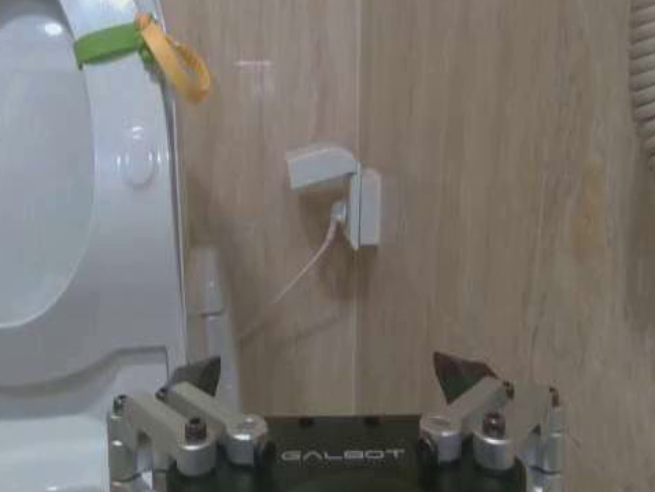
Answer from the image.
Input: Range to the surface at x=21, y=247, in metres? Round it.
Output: About 0.51 m.
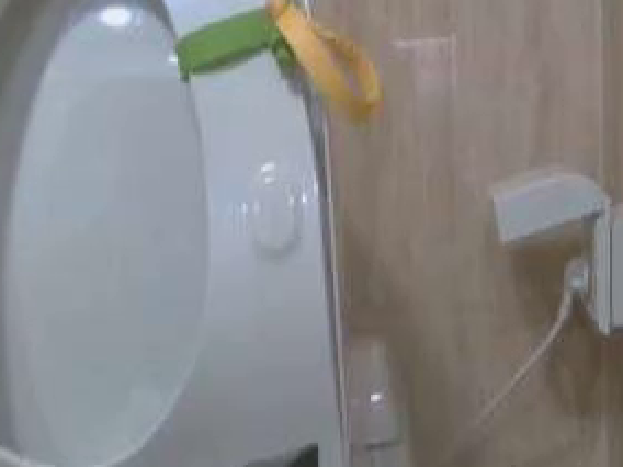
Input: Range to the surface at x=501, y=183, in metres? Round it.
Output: About 0.81 m.
